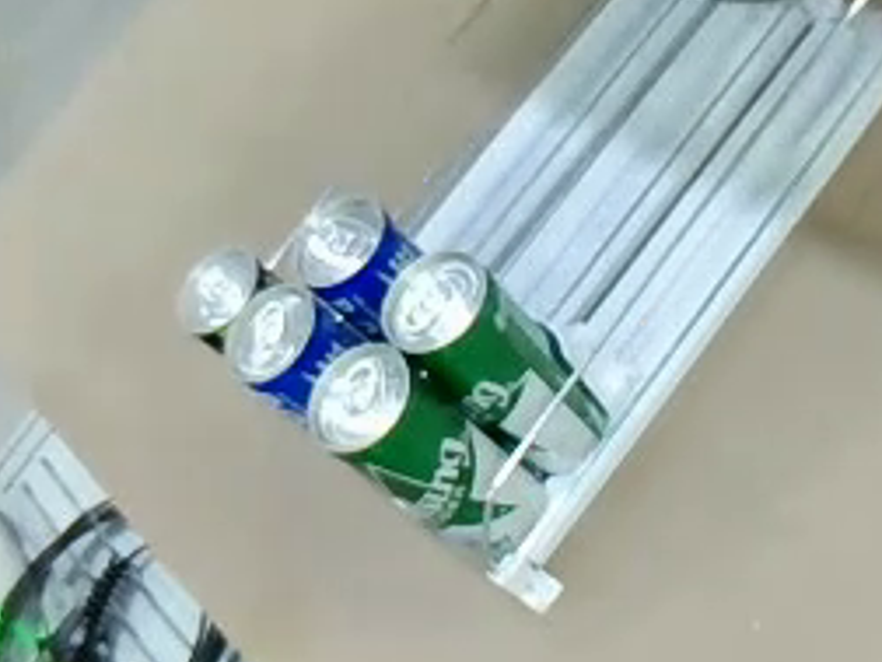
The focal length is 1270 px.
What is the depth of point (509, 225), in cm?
73.8
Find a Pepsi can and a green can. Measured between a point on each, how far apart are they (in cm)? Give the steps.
Pepsi can: at (285, 334), depth ≈ 56.9 cm
Green can: at (376, 418), depth ≈ 52.1 cm
Difference in the image plane ≈ 6.1 cm
Depth difference = 56.9 - 52.1 = 4.8 cm
Straight-line distance = sqrt(difference in the image plane^2 + depth difference^2) = sqrt(6.1^2 + 4.8^2) = 7.8 cm
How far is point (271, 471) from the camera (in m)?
0.732
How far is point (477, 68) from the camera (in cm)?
83.1
